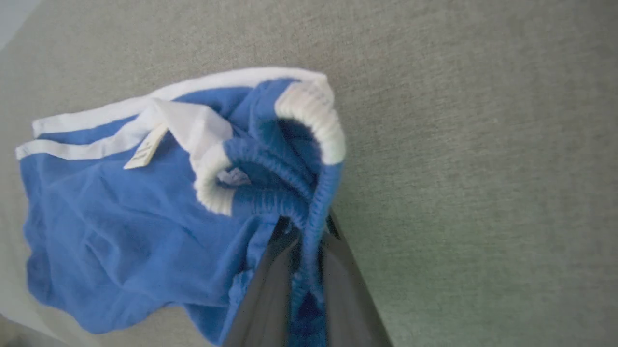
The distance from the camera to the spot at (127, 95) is 7.0 in.
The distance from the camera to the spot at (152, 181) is 6.3 in.
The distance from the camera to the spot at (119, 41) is 7.6 in.
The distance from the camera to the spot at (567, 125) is 3.6 in.
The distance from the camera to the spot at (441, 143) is 4.1 in.
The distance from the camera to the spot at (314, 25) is 5.0 in.
